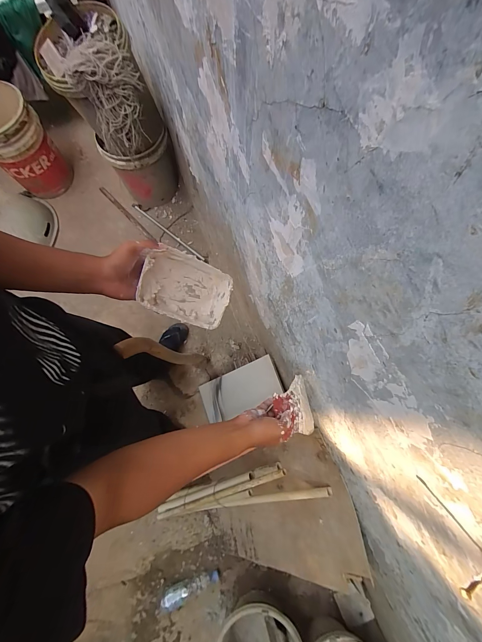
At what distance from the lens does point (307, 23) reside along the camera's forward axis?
23.2 cm

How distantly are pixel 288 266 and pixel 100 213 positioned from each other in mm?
1691

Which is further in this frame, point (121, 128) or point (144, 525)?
point (144, 525)

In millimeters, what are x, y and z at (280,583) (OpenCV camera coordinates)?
(162, 1091, 1189)

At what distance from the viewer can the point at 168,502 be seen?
46.38 inches

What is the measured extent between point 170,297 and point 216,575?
50.83 inches

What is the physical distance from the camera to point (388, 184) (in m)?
0.215

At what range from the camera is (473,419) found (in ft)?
0.743

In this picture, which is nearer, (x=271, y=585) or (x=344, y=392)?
(x=344, y=392)

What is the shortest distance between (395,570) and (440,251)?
0.725 metres

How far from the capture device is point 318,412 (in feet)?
2.297

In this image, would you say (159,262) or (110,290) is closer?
(110,290)

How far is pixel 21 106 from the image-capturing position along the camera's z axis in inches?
52.66

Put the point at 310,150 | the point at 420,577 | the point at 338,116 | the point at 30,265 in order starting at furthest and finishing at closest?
the point at 420,577 > the point at 30,265 > the point at 310,150 > the point at 338,116

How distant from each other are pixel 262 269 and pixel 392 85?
0.505 meters

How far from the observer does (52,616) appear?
25.2 centimetres

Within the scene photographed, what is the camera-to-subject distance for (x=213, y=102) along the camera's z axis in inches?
21.99

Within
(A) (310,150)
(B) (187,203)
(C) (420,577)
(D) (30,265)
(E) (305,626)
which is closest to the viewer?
(A) (310,150)

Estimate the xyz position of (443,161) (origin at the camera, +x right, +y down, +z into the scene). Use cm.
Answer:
(11.8, -9.3, 16.7)

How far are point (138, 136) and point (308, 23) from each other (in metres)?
1.077

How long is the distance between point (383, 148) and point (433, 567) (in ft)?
1.823

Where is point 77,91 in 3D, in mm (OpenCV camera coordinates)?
(-531, -747, 933)

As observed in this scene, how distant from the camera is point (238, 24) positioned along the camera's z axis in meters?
0.345
